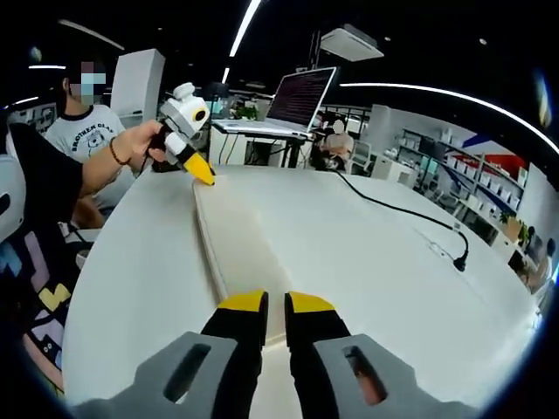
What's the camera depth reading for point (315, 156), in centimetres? 218.6 cm
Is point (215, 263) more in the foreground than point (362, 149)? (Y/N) Y
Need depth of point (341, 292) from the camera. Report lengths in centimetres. 17.5 cm
